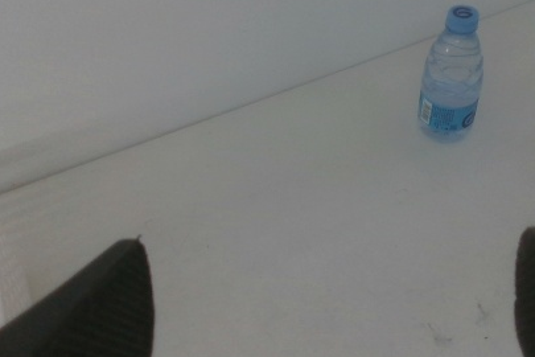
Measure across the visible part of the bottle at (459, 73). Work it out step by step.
Real span: about 6.1 cm
Endpoints: (424, 67), (481, 78)
Span in pixels = sqrt((481 - 424)^2 + (78 - 67)^2) = 58 px
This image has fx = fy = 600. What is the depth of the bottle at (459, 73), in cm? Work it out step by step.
Depth = focal length * real span / span in pixels = 600 * 6.1 / 58 = 63.1 cm
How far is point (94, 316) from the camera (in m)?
0.092
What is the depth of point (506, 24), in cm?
85.7
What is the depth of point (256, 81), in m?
0.742
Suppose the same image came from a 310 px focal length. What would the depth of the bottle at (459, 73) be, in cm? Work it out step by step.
Depth = focal length * real span / span in pixels = 310 * 6.1 / 58 = 32.6 cm
